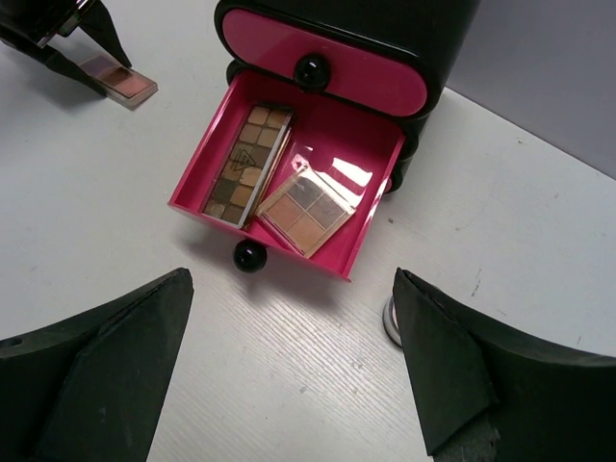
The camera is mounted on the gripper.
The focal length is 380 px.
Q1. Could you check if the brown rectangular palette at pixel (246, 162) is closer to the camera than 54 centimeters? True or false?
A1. true

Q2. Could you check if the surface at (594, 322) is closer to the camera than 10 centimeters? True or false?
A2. false

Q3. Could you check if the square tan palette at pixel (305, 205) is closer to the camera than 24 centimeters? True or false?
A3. false

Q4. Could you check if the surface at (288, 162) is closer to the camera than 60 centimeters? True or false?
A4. true

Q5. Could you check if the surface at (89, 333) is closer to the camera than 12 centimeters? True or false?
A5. true

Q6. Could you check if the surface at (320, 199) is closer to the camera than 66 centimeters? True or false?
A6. true

